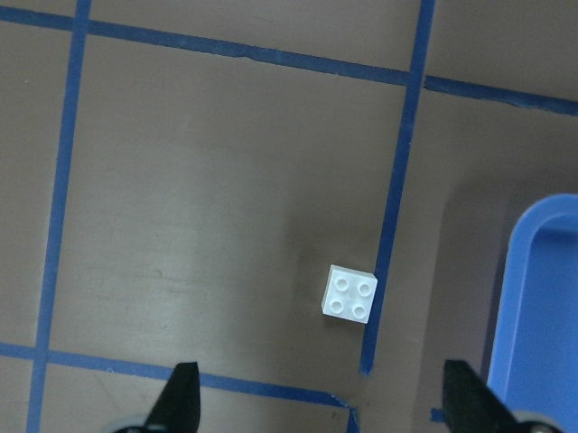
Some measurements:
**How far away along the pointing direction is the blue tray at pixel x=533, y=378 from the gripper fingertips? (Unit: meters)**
0.146m

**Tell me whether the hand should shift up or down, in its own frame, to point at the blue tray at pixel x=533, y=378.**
down

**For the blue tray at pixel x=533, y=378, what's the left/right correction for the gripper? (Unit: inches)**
6.6in to the right

